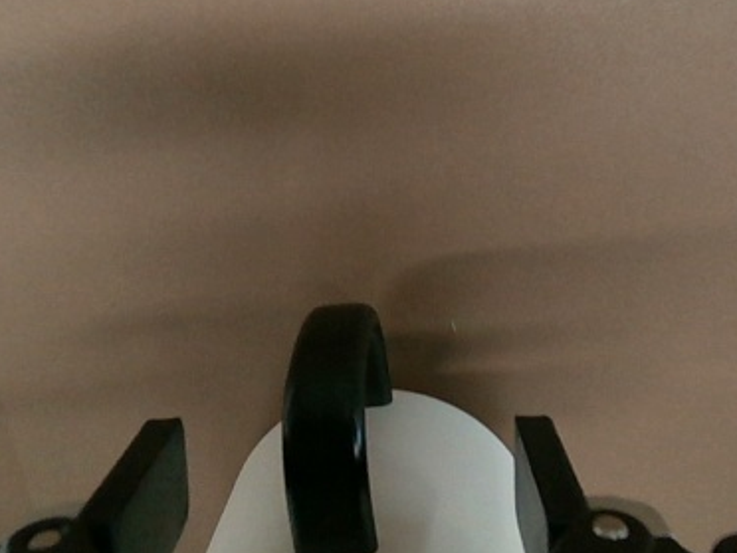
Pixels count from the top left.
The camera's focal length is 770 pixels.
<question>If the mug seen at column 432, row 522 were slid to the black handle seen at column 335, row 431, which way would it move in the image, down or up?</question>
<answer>up</answer>
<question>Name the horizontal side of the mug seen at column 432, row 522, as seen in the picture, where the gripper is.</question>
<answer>left</answer>
